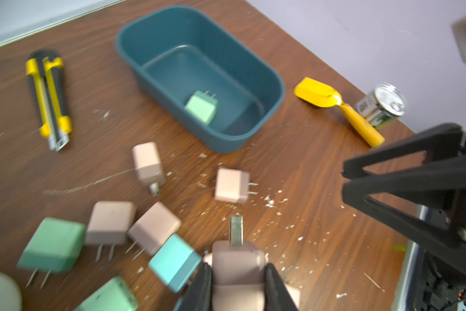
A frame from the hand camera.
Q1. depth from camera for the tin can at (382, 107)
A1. 34 centimetres

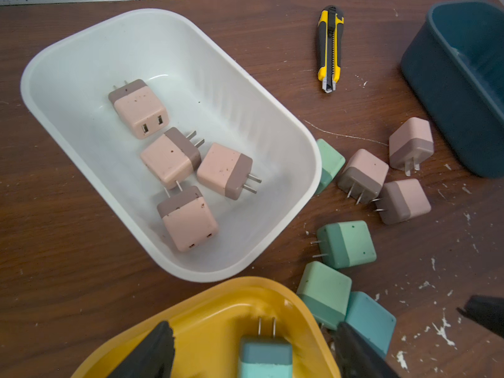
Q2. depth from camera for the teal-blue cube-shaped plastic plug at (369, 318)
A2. 19 centimetres

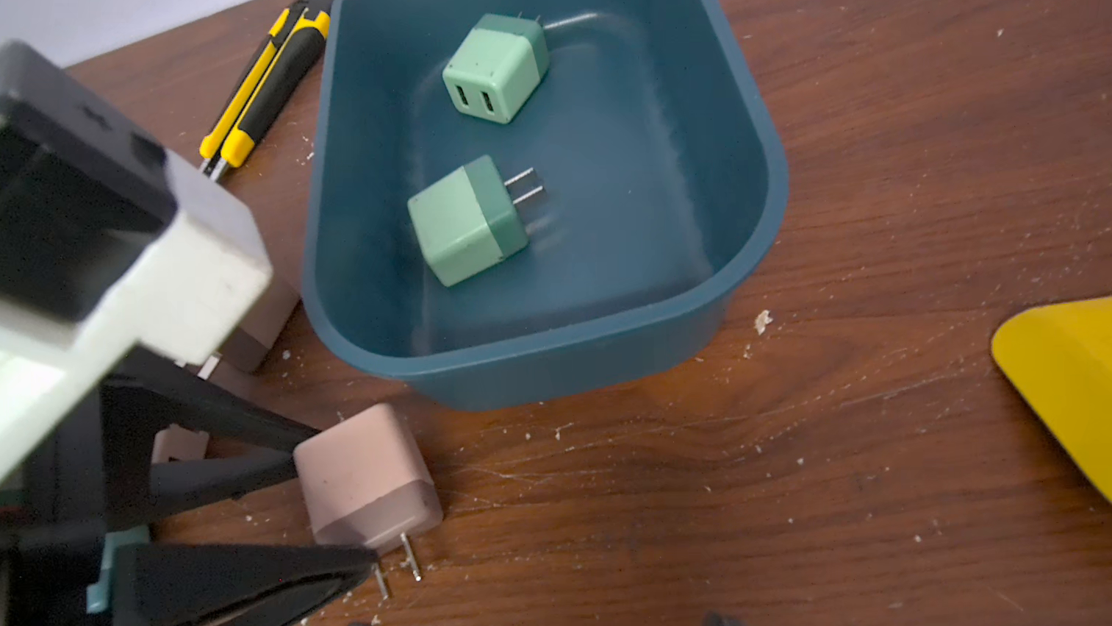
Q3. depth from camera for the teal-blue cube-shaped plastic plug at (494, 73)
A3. 26 centimetres

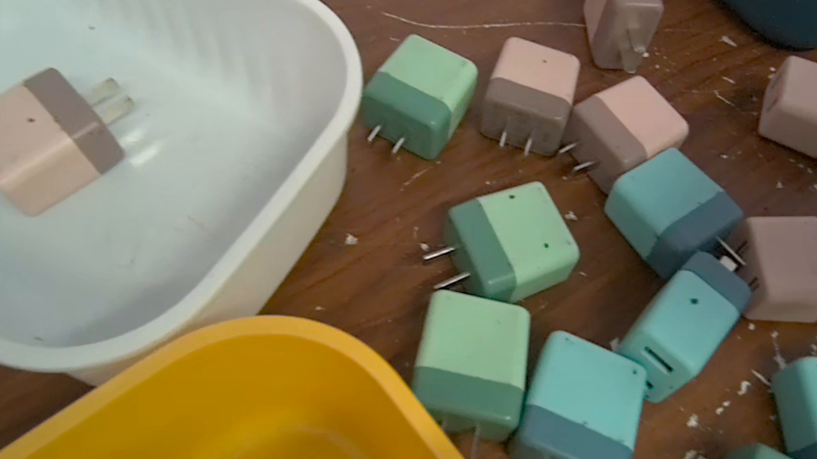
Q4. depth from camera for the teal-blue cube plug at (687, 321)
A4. 21 centimetres

